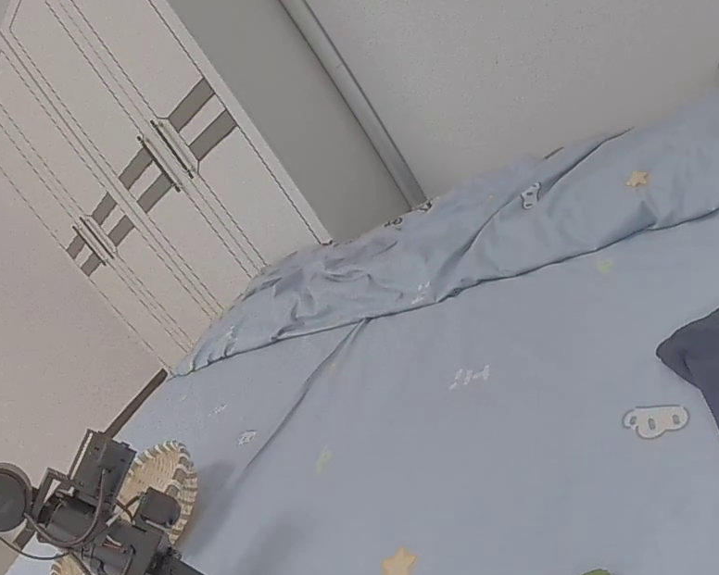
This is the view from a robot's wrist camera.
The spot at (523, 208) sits 739 mm from the camera.
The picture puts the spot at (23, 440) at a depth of 2547 mm.
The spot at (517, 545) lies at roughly 298 mm from the camera.
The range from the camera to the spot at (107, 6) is 1426 mm.
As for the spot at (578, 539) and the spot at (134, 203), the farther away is the spot at (134, 203).
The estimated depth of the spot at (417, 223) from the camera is 989 mm.
